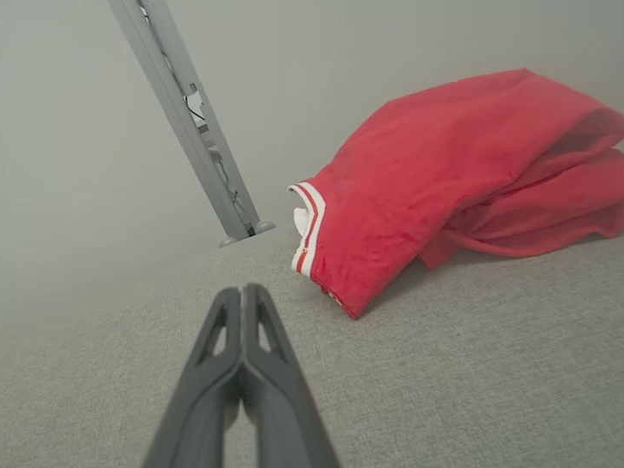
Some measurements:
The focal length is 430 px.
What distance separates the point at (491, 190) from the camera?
27.1 cm
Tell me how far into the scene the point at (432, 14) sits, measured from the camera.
64.2 cm
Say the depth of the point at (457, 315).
26.2 cm
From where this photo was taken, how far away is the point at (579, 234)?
27.9 cm
